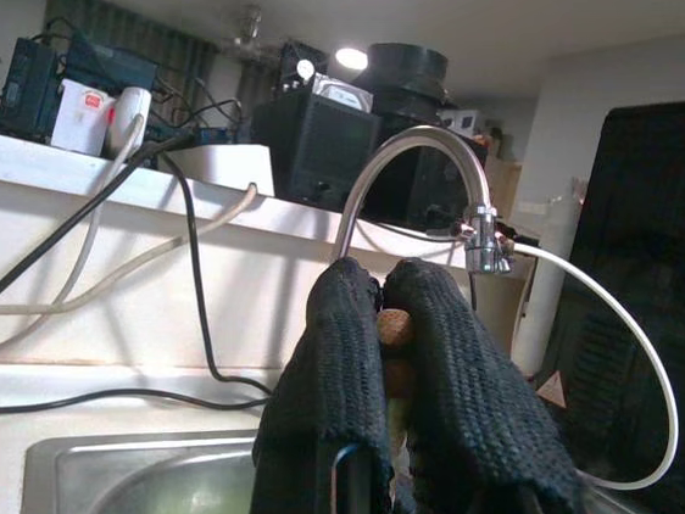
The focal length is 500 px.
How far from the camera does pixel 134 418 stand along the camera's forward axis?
48.3 centimetres

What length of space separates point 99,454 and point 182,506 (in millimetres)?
88

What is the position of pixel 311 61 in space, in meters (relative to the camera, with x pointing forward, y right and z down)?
(0.765, -0.048, -0.303)

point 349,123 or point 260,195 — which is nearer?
point 260,195

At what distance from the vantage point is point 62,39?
469 mm

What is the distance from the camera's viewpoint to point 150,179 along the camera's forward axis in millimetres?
458

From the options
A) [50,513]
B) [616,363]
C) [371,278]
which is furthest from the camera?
[616,363]

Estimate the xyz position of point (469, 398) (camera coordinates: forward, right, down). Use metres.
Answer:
(0.061, 0.016, 0.018)

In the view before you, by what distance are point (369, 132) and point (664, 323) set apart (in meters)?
0.438

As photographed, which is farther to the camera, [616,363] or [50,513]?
[616,363]

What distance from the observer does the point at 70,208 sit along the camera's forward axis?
0.454 m

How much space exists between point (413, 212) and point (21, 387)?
19.91 inches

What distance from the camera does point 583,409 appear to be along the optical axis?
2.000 feet

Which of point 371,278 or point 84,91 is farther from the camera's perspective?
point 84,91

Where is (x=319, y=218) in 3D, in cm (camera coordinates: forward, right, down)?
(56.3, -2.5, -4.2)

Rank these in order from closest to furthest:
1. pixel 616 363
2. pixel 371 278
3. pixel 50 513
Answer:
pixel 371 278 → pixel 50 513 → pixel 616 363

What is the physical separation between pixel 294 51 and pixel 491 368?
0.780 metres

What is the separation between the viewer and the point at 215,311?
0.550 metres

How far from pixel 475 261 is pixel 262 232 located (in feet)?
0.861

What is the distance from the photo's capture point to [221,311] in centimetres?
55.4

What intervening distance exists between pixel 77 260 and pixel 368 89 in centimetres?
50.6

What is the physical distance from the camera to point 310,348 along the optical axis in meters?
0.071

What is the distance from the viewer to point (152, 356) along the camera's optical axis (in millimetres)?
525
